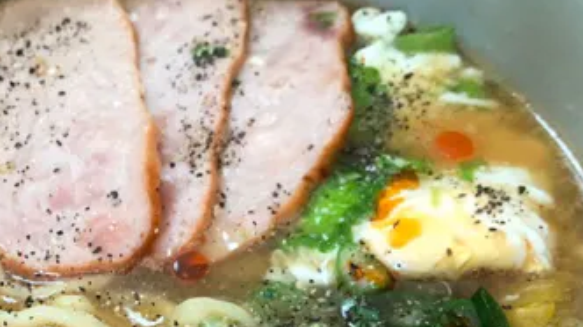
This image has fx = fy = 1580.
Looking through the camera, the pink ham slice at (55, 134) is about 0.291 m away.
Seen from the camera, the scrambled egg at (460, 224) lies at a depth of 0.272 m.
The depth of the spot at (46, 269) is 0.276 m.
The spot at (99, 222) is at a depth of 0.279 m.
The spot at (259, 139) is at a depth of 0.293 m.
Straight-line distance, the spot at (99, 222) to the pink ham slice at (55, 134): 0.022 m.
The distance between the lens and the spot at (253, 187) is 0.286 m.
